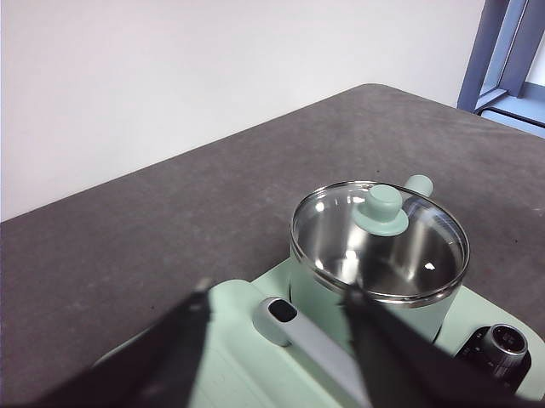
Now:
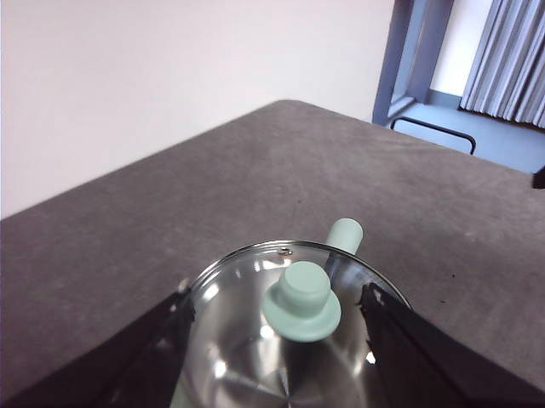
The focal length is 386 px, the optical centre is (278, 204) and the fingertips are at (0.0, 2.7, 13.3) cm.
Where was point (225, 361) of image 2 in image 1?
[322, 264]
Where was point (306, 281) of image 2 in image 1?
[386, 195]
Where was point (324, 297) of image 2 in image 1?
[397, 208]
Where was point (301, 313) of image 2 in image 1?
[379, 218]
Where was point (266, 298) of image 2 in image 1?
[356, 211]
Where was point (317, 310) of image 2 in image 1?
[391, 217]
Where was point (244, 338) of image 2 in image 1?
[335, 254]
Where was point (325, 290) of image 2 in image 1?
[399, 203]
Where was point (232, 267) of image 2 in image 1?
[332, 195]
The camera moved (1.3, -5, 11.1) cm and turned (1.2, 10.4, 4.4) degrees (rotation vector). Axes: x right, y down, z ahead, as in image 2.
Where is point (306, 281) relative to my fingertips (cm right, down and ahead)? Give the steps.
Same point in image 1: (386, 195)
Lens distortion: small
With the camera's turn undone = (386, 195) rotated by (-1.2, -10.4, -4.4) degrees = (313, 198)
Shift in y = 198 - 281 = -83 px
Pixels from centre = 198 - 204 = -6 px
Depth = (focal length · move down - pixels from centre · move ahead) / shift = (386 · (-5) - (-6) · 11.1) / (-83) = (-1930 - (-66.6)) / (-83) = -1863.4 / (-83) = 22.5 cm
Right of the camera = (x - centre x) · depth / focal length = (306 - 278) · 22.5 / 386 = 1.6 cm
Down from the camera = (y - centre y) · depth / focal length = (281 - 204) · 22.5 / 386 = 4.5 cm
From the fingertips = (right, down, depth) - fingertips = (1.6, 4.5, 22.5) - (0.0, 2.7, 13.3) = (1.6, 1.8, 9.2) cm
Between the fingers? no
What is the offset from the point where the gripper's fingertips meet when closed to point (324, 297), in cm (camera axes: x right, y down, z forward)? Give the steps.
Same point in image 1: (397, 208)
Lens distortion: small
With the camera's turn undone = (397, 208) rotated by (-1.2, -10.4, -4.4) degrees = (324, 210)
Shift in y = 210 - 297 = -87 px
Pixels from centre = 210 - 204 = 6 px
Depth = (focal length · move down - pixels from centre · move ahead) / shift = (386 · (-5) - 6 · 11.1) / (-87) = (-1930 - 66.6) / (-87) = -1996.6 / (-87) = 22.9 cm
Right of the camera = (x - centre x) · depth / focal length = (324 - 278) · 22.9 / 386 = 2.7 cm
Down from the camera = (y - centre y) · depth / focal length = (297 - 204) · 22.9 / 386 = 5.5 cm
From the fingertips = (right, down, depth) - fingertips = (2.7, 5.5, 22.9) - (0.0, 2.7, 13.3) = (2.7, 2.8, 9.6) cm
Between the fingers? no
